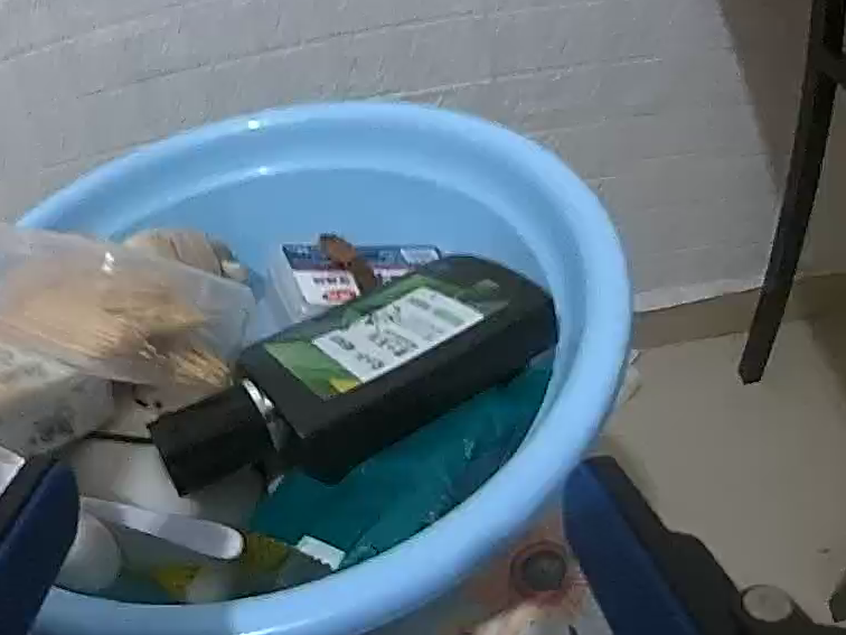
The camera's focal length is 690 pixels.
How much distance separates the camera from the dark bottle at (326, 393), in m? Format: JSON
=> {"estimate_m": 0.177}
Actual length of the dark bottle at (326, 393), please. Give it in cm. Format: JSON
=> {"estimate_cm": 12.0}
